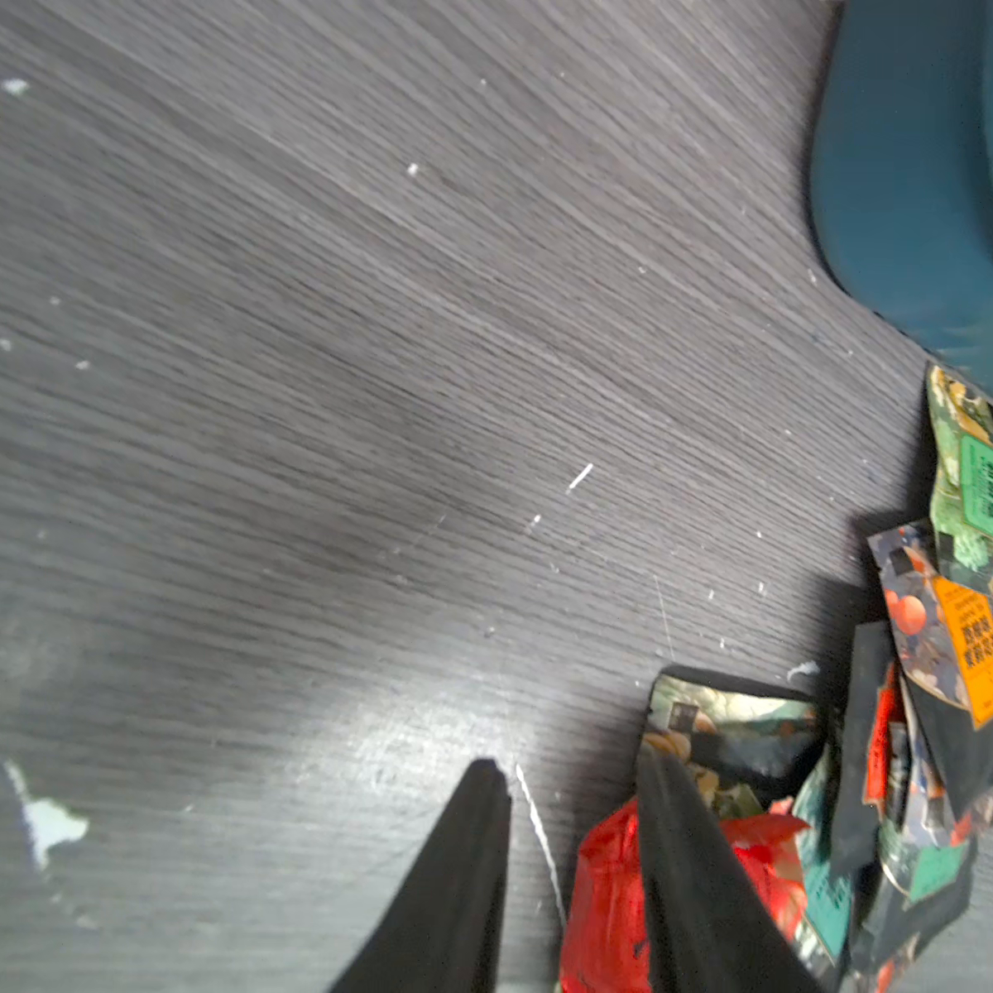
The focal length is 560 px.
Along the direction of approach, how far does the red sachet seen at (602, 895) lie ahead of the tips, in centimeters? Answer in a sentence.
The gripper's remaining advance to be level with the red sachet seen at (602, 895) is 1.8cm.
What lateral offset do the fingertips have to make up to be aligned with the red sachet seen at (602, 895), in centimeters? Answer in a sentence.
To line the gripper up with the red sachet seen at (602, 895), it needs to move 1.1cm right.
